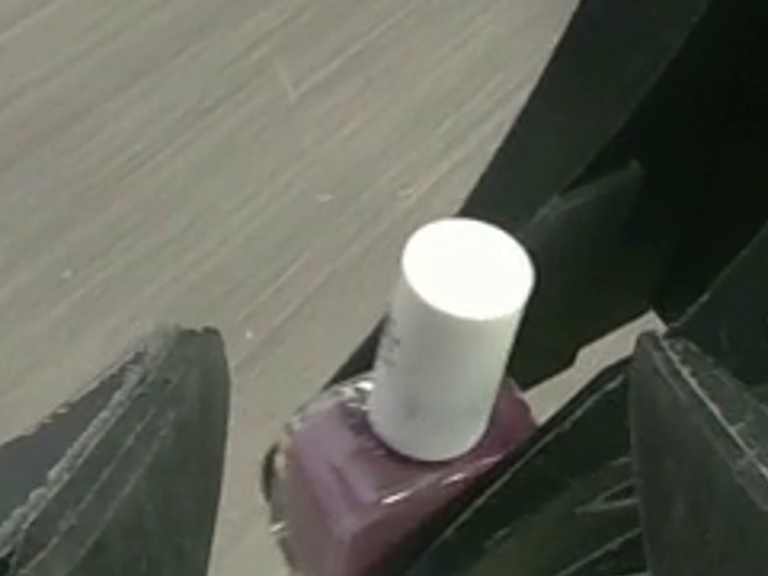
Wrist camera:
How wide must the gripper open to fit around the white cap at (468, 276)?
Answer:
1.5 cm wide.
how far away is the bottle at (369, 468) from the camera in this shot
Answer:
Close to 16.9 cm.
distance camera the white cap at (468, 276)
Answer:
Depth: 15.0 cm.
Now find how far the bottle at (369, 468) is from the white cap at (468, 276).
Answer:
Roughly 3.5 cm.
